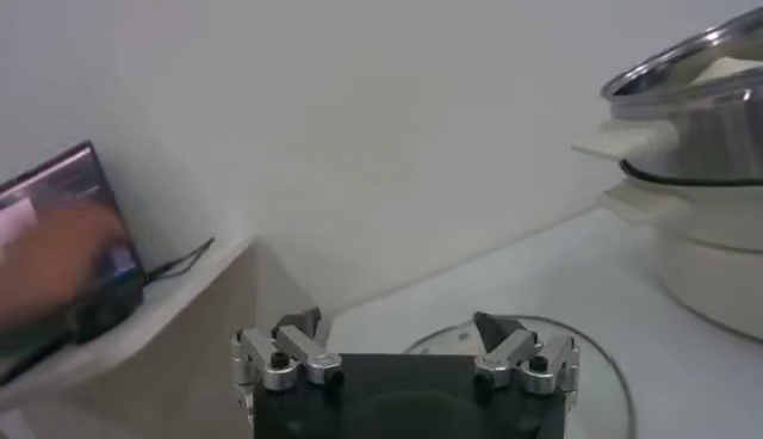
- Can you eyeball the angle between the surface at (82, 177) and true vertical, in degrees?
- 15 degrees.
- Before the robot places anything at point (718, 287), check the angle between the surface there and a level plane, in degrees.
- 89 degrees.
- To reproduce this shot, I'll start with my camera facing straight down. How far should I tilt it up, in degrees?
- 75 degrees.
